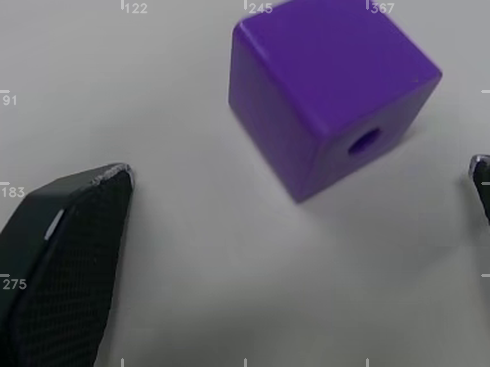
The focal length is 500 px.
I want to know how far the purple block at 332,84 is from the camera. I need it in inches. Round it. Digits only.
3
